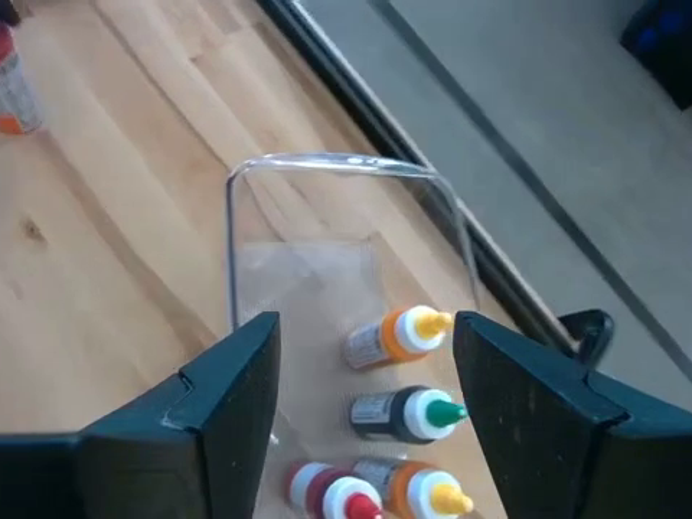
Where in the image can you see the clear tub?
[306, 165]

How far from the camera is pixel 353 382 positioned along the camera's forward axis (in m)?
0.36

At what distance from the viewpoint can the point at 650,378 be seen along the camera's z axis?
1.62m

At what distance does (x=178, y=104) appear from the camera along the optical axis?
0.39 metres

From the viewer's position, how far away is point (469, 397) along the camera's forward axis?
98 millimetres

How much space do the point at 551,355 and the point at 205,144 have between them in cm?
35.5

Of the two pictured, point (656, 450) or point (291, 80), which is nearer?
point (656, 450)

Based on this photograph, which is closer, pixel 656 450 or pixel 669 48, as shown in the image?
pixel 656 450

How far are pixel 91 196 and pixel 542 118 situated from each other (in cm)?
187.1

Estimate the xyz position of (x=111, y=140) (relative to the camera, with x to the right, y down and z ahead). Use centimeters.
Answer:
(-18.2, -9.2, 35.7)

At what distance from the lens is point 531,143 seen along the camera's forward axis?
1.79m

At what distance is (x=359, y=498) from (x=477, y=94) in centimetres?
178.2

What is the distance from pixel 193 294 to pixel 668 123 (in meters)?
2.46

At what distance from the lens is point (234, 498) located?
72 mm

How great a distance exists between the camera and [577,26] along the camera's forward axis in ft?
7.04

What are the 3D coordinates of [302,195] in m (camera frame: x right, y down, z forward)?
(-0.038, -0.055, 0.399)

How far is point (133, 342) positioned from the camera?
1.037 feet

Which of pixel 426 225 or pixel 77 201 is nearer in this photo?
pixel 77 201
